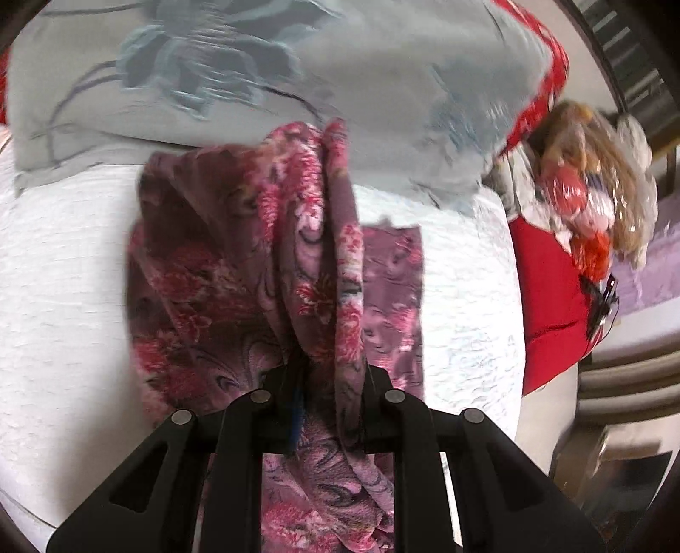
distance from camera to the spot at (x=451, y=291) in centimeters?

28.2 centimetres.

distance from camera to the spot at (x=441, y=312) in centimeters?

26.9 centimetres.

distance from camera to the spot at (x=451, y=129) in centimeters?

21.3 centimetres.

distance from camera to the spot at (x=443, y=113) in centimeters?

19.6 centimetres.

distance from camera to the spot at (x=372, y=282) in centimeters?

22.1 centimetres.

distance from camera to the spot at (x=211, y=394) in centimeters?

12.3 centimetres.

